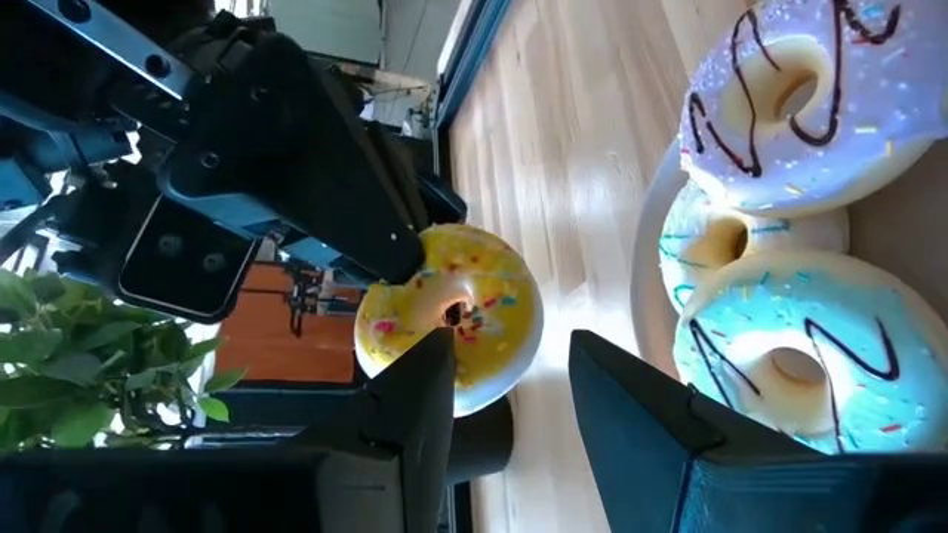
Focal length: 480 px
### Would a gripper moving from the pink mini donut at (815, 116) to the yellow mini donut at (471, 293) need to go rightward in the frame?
No.

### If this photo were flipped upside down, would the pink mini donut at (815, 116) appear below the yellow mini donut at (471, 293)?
Yes.

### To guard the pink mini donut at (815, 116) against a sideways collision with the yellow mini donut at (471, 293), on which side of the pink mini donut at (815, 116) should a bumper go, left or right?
Left.

